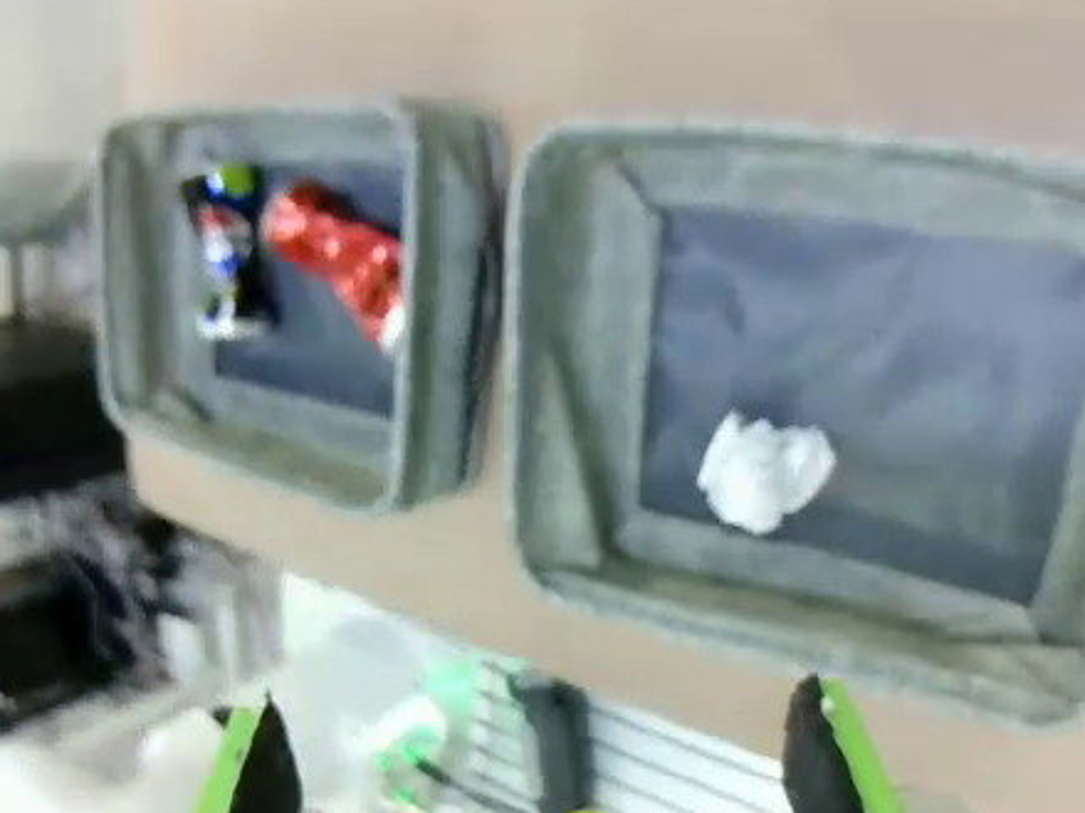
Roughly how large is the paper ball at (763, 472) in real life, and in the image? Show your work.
Physical size: about 5.6 cm
Endpoints: (708, 449), (817, 495)
Size in pixels = sqrt((817 - 708)^2 + (495 - 449)^2) = 118 px
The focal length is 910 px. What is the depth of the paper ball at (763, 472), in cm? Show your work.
Distance from the camera = focal length * physical size / size in pixels = 910 * 5.6 / 118 = 43.2 cm
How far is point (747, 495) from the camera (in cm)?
40.9
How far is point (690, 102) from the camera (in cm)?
40.9
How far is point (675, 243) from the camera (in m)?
0.426
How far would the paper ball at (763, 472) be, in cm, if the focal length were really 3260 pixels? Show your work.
Distance from the camera = focal length * physical size / size in pixels = 3260 * 5.6 / 118 = 154.7 cm
